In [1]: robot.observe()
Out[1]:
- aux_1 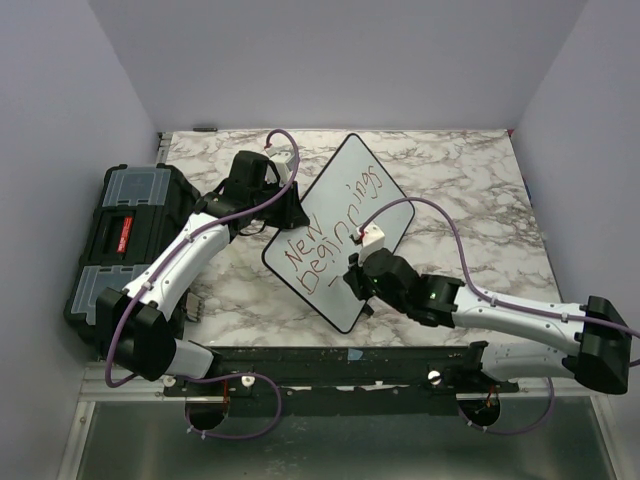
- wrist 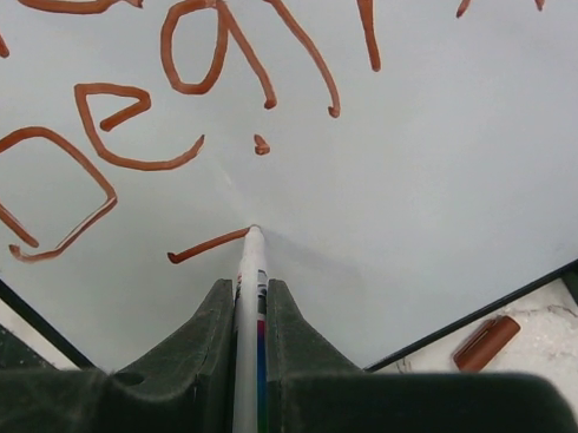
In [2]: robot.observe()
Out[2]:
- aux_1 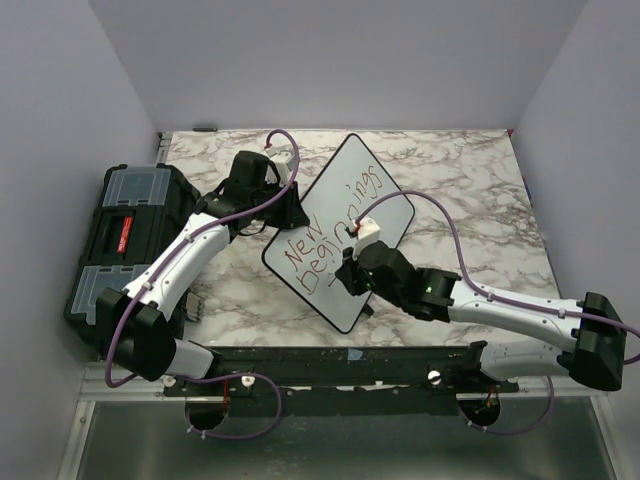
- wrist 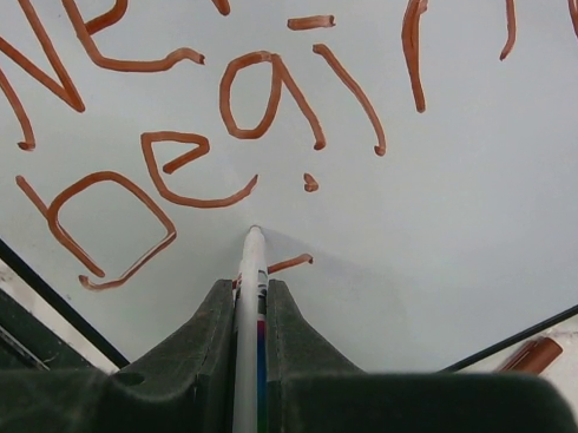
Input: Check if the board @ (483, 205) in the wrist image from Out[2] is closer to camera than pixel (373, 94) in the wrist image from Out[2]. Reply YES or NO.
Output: NO
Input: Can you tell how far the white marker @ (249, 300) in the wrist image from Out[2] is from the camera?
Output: Approximately 13.5 cm.
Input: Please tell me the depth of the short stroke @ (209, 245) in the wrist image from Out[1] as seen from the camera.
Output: 18.7 cm from the camera.
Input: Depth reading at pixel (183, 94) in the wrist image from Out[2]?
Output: Around 15.7 cm.
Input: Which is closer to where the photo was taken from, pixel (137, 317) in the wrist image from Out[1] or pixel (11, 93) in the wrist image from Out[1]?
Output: That's pixel (11, 93) in the wrist image from Out[1].
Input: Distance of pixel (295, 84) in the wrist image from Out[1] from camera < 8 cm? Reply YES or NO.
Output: NO
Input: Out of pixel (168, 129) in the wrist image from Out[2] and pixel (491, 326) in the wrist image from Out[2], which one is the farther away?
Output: Pixel (491, 326) in the wrist image from Out[2] is further.
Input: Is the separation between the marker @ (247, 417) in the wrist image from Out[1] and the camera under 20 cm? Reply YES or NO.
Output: YES
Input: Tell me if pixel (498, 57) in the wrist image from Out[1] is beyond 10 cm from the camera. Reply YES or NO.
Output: YES
